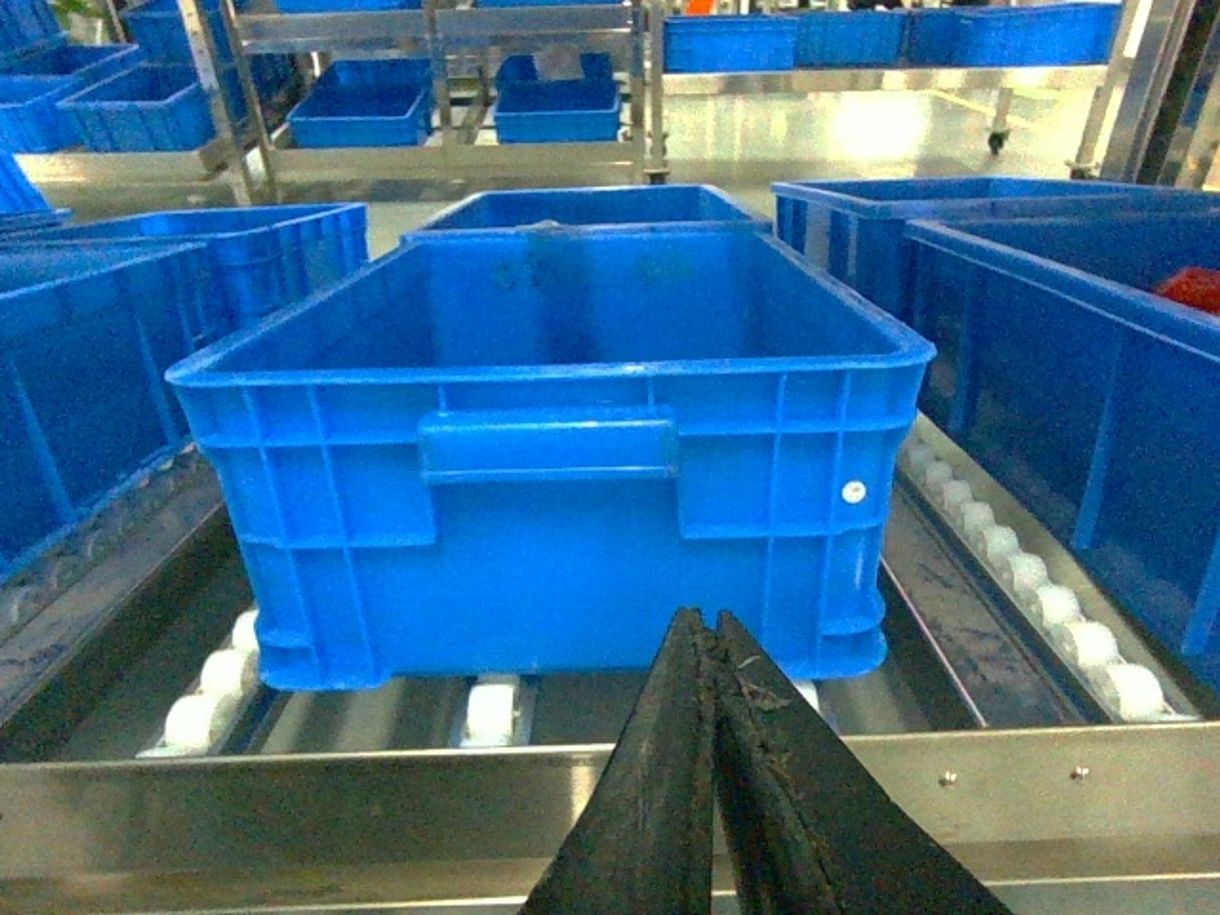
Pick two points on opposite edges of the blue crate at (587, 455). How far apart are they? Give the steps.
True size ≈ 28.8 cm
Edge pixels: (214, 464), (896, 448)
Apparent size = sqrt((896 - 214)^2 + (464 - 448)^2) = 682 px
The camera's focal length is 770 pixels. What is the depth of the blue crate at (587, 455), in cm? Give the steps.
Distance = focal length * true size / apparent size = 770 * 28.8 / 682 = 32.5 cm
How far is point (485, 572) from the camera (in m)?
0.345
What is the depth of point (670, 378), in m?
0.300
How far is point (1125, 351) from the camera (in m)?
0.405
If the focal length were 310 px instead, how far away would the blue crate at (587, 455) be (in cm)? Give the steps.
Distance = focal length * true size / apparent size = 310 * 28.8 / 682 = 13.1 cm
